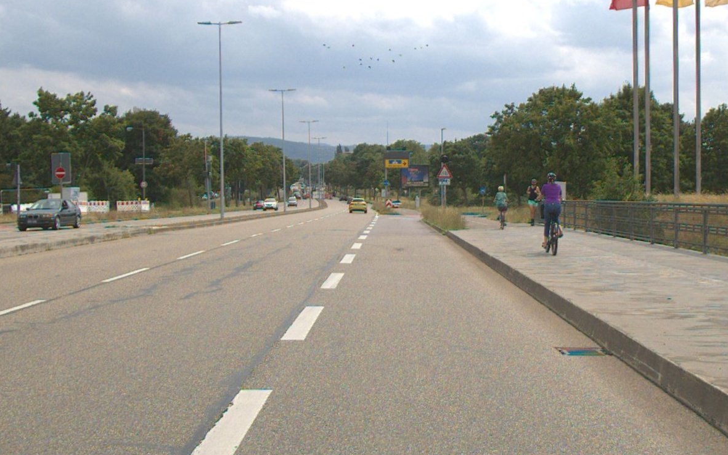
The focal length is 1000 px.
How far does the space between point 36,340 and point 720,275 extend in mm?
10292

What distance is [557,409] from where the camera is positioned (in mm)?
7328

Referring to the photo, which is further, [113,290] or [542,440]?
[113,290]

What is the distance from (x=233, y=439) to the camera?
6.40 m

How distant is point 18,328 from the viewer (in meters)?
11.3

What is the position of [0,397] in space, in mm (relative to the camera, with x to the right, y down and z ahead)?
(-2709, 1211, 7645)

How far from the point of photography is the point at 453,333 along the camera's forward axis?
36.7 ft

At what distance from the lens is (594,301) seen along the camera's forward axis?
1246cm

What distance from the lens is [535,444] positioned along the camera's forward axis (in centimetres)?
629

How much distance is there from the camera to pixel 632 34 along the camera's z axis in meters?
58.3

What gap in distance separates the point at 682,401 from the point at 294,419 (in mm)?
2992

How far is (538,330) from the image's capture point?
452 inches

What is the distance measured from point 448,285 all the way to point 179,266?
609cm

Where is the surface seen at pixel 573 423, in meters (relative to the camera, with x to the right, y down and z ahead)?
(1.45, 1.29, 6.88)

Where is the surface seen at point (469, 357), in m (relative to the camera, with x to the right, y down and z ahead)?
(1.02, 1.20, 9.63)

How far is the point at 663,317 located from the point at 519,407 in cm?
394

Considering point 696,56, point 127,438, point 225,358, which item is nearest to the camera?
point 127,438

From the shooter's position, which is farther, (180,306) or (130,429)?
(180,306)

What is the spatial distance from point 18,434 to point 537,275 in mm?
11003

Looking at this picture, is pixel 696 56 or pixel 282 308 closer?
pixel 282 308

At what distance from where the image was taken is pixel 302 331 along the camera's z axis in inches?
446

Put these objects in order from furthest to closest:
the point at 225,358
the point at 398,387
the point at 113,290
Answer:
1. the point at 113,290
2. the point at 225,358
3. the point at 398,387

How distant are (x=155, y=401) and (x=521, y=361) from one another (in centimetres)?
357
